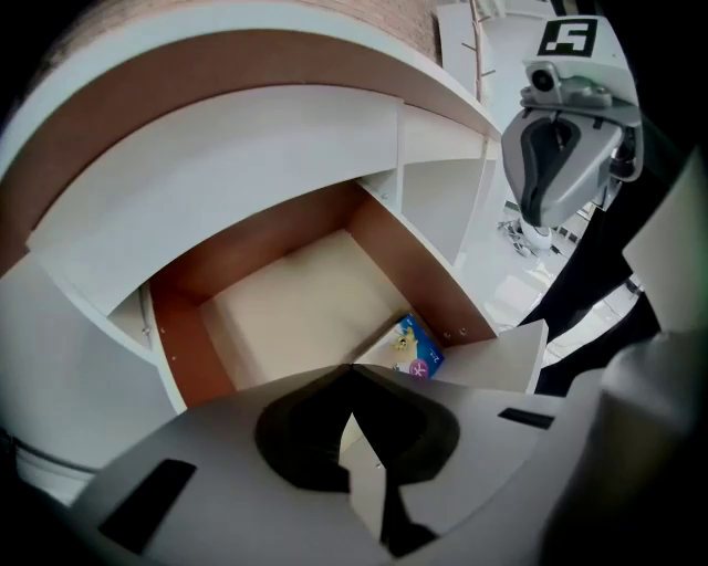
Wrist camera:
**Question:** Locate the open drawer with one point.
**Answer:** [404, 260]

**Question:** Depth reading at the small blue packet (millimetres)? Tell me briefly.
**Answer:** Approximately 216 mm.

**Question:** The point at [333, 176] is it farther from camera than the point at [490, 348]? Write 1 for yes and 0 for no.
**Answer:** 0

